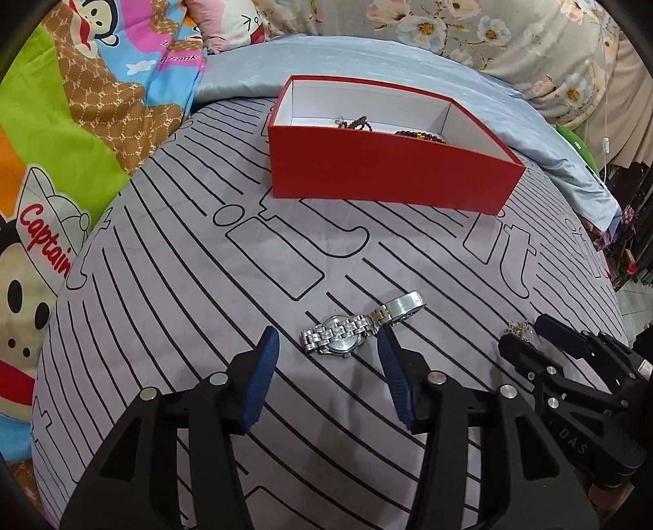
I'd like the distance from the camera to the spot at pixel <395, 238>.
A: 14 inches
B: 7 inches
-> B
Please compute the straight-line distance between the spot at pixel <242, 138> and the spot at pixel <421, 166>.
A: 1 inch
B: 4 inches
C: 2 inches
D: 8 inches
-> D
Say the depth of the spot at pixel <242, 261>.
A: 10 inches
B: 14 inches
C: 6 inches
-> C
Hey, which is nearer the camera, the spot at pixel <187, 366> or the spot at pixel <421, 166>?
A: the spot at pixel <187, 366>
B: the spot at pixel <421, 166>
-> A
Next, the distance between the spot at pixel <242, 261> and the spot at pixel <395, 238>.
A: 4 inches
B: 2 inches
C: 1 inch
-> A
